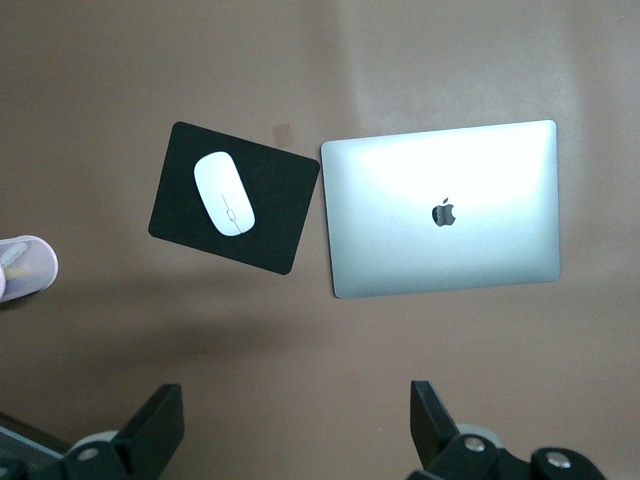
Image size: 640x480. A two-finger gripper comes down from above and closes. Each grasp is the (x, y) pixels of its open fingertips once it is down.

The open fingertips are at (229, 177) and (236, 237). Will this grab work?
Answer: No

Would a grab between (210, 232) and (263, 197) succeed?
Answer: Yes

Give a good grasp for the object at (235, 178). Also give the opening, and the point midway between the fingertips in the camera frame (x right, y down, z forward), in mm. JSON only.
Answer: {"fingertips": [[201, 205], [252, 183]], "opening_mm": 76, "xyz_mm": [-130, -67, 522]}

